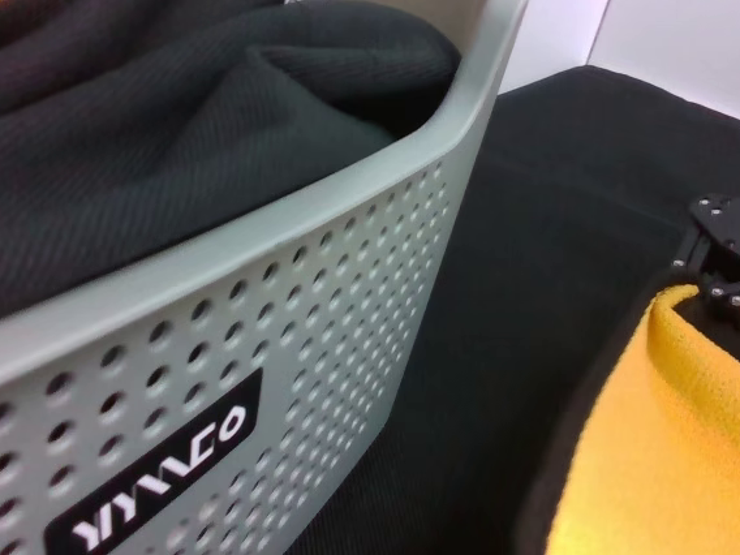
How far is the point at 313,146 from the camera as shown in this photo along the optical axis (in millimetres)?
152

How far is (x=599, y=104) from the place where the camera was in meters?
0.745

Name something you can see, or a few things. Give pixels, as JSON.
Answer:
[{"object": "towel", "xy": [678, 461]}]

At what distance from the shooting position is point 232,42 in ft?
0.528

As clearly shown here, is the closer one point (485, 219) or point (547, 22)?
point (485, 219)

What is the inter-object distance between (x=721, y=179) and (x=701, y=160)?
0.032 metres

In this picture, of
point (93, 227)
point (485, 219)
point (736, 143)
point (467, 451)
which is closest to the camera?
point (93, 227)

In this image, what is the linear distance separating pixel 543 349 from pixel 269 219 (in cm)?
28.6

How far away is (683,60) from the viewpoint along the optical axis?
0.800 m

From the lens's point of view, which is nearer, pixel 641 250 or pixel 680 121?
pixel 641 250

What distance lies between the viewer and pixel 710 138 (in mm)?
730

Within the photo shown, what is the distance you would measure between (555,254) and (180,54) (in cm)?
36.8

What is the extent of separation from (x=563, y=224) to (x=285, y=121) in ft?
1.312

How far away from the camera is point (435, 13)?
28.2 cm

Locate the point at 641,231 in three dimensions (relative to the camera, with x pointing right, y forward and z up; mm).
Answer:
(183, 541, 31)

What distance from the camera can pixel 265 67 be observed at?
155 millimetres

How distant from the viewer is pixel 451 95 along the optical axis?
0.652 ft

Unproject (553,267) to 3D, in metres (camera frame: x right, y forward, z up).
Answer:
(0.108, 0.473, 0.006)
